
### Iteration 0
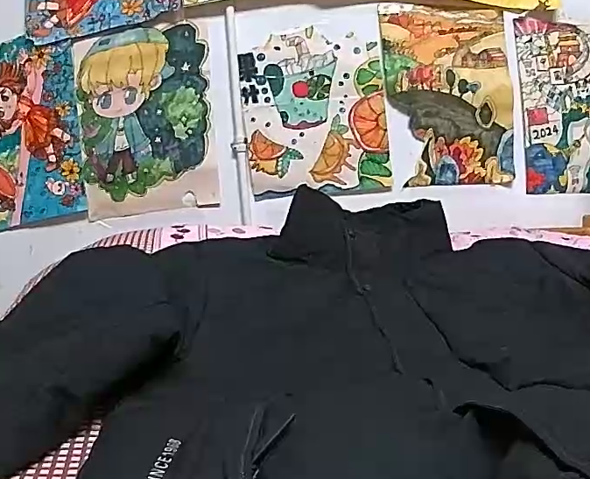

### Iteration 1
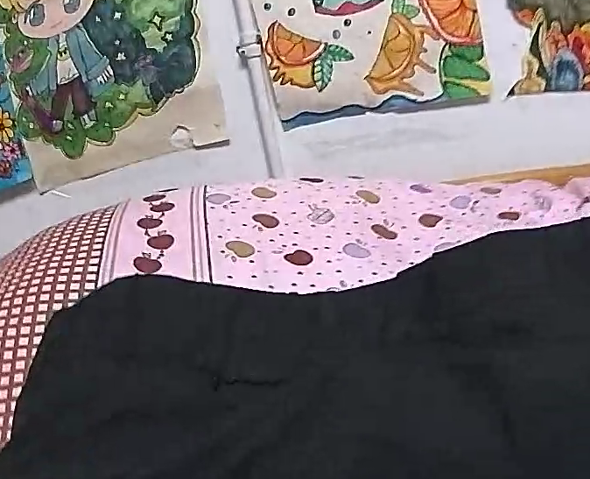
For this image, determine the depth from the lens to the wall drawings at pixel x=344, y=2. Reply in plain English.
In this image, the depth of the wall drawings at pixel x=344, y=2 is roughly 589 mm.
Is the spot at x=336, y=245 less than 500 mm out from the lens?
Yes.
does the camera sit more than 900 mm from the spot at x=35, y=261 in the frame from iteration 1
No.
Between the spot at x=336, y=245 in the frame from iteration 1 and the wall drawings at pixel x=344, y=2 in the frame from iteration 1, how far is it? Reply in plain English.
Taking depth into account, the wall drawings at pixel x=344, y=2 in the frame from iteration 1 and the spot at x=336, y=245 in the frame from iteration 1 are 348 mm apart.
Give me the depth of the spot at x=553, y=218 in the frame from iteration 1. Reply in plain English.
The camera sees the spot at x=553, y=218 in the frame from iteration 1 at a depth of 435 mm.
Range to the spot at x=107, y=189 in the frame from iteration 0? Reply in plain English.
The estimated depth of the spot at x=107, y=189 in the frame from iteration 0 from the camera is 972 mm.
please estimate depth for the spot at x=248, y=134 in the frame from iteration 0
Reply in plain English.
The spot at x=248, y=134 in the frame from iteration 0 is at a depth of 979 mm.
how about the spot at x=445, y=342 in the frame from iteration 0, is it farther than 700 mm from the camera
No.
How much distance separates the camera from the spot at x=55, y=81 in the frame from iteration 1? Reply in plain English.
As far as I can tell, the spot at x=55, y=81 in the frame from iteration 1 is 597 mm from the camera.
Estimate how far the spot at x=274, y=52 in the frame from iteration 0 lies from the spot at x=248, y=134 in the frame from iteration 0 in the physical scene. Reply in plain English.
The Euclidean distance from the spot at x=248, y=134 in the frame from iteration 0 to the spot at x=274, y=52 in the frame from iteration 0 measures 163 mm.
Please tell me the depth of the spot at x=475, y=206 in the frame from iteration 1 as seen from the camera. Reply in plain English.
The estimated depth of the spot at x=475, y=206 in the frame from iteration 1 from the camera is 443 mm.
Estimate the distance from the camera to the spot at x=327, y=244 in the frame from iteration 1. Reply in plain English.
The range from the camera to the spot at x=327, y=244 in the frame from iteration 1 is 391 mm.
